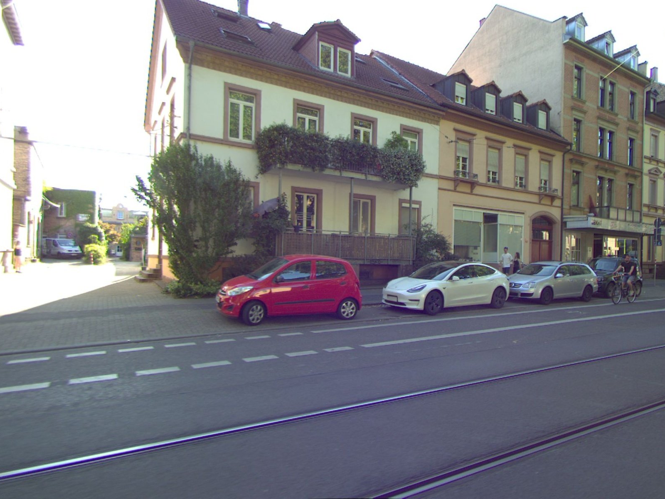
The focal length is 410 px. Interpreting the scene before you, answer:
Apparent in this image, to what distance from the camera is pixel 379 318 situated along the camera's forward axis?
10.0 m

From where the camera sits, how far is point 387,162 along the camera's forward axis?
54.4 feet

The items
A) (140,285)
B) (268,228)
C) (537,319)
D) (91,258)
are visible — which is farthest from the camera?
(91,258)

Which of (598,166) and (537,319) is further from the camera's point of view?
(598,166)

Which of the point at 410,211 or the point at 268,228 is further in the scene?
the point at 410,211

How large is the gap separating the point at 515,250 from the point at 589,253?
36.7ft

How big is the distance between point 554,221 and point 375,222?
535 inches

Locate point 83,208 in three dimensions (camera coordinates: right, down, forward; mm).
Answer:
(-27975, -4394, 48139)

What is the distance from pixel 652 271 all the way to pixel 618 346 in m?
31.4

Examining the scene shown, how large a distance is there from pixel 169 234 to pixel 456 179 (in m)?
13.7

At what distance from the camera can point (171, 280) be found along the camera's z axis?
525 inches

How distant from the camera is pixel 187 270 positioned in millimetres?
13260

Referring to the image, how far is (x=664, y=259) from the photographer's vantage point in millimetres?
31233

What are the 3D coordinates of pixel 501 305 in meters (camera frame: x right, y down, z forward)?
(5.49, 1.75, 12.91)

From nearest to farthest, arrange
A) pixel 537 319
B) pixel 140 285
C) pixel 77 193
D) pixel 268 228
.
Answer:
pixel 537 319 → pixel 268 228 → pixel 140 285 → pixel 77 193

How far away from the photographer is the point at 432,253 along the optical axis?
19883 mm

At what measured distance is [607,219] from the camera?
80.3 ft

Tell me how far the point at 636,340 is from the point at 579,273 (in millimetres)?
9048

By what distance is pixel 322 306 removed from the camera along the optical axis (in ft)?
33.0

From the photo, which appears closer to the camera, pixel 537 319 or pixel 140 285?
pixel 537 319

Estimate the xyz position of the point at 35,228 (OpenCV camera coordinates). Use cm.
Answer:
(-2495, -174, 3629)

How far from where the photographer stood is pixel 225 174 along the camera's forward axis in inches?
535

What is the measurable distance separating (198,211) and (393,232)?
8579 mm
